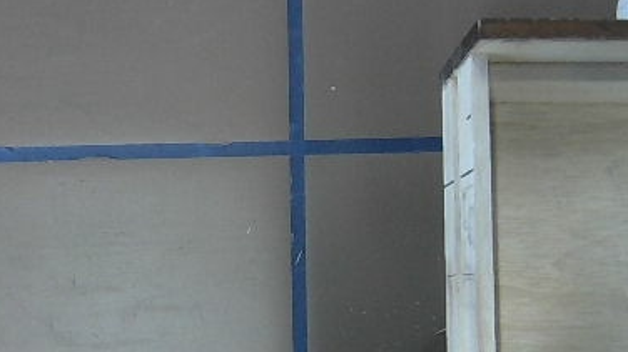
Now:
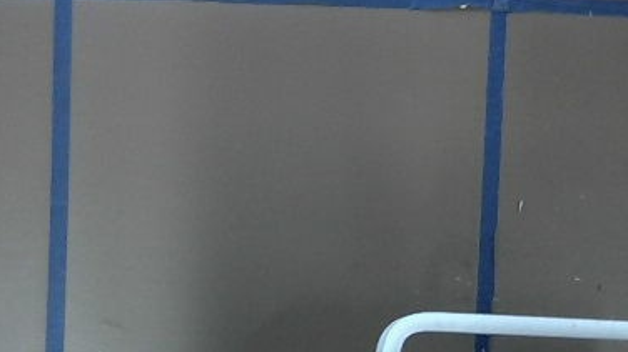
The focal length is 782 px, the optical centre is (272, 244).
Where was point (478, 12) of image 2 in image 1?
out of view
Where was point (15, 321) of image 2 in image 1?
[263, 64]
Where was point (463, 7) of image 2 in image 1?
out of view
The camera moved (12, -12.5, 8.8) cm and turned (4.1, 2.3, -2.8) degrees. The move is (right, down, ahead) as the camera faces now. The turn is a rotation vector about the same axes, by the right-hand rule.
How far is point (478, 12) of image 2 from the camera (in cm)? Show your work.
Same point in image 1: out of view, so can't triangulate
Depth by eye ≈ 43.9 cm
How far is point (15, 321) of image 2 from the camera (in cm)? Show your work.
Same point in image 1: (263, 64)
Lens distortion: small
With the camera's turn undone = (263, 64) rotated by (-4.1, -2.3, 2.8) degrees = (239, 121)
Parallax in x = 239 − 15 = 224 px
Pixels from centre = 239 − 272 = -33 px
Depth = (focal length × move right − pixels from centre × move ahead) ÷ parallax = (782 × 12 − (-33) × 8.8) ÷ 224 = (9384 − (-290.4)) ÷ 224 = 9674.4 ÷ 224 = 43.2 cm
